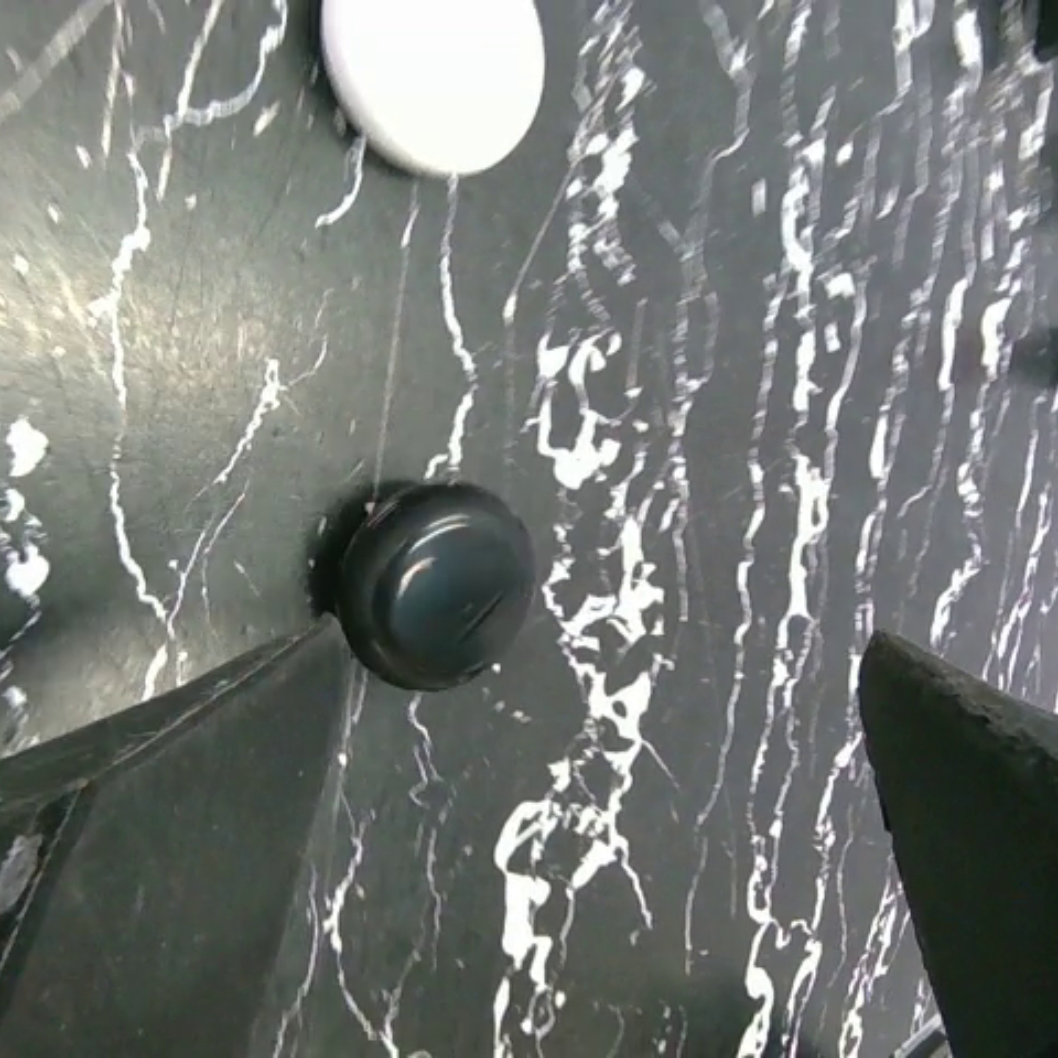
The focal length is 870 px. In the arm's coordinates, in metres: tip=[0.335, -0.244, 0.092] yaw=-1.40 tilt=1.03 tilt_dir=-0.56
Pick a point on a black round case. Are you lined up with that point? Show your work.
Black round case: at (437, 583)
Spot straight below the gripper: (409, 591)
Error right in the image ≈ 0.007 m
Error up in the image ≈ 0.001 m
Image right, in the arm's axes = (cos(yaw), sin(yaw)) = (cos(-1.40), sin(-1.40)) = (0.170, -0.985)
Image up, in the arm's axes = (-sin(yaw), cos(yaw)) = (0.985, 0.170)
Move = error right × image right + error up × image up = 0.007 × (0.170, -0.985) + 0.001 × (0.985, 0.170) = (0.002, -0.007) m
Goal = tip + move = (0.335, -0.244) + (0.002, -0.007) = (0.337, -0.251) m
Length of the move = √(0.002² + (-0.007)²) = 0.007 m
Lined up (within 0.02 m)? 0.007 < 0.02, so yes
